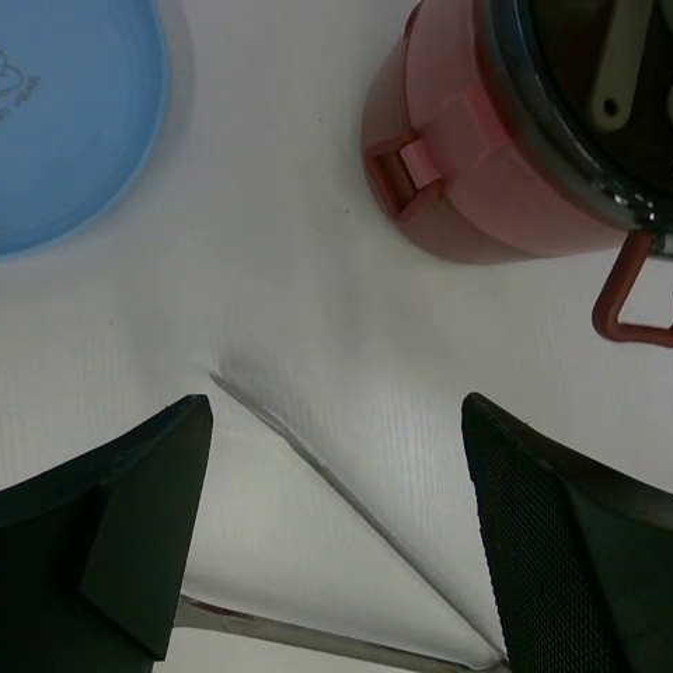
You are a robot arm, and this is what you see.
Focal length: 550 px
> How far is the dark arched handle at pixel (637, 248) displaced sideways from the gripper fingers?
(A) left by 98 mm
(B) right by 98 mm
(B)
> Can you tell how far the dark arched handle at pixel (637, 248) is from the camera?
(A) 400 mm
(B) 175 mm
(C) 264 mm
(B)
> Along the direction of approach, how far does the light-blue plate at pixel (20, 108) lie ahead of the tips?
(A) 321 mm
(B) 191 mm
(C) 114 mm
(D) 540 mm
(B)
> Give me the side offset to the light-blue plate at pixel (20, 108), measured from the fingertips.
(A) left by 164 mm
(B) right by 164 mm
(A)
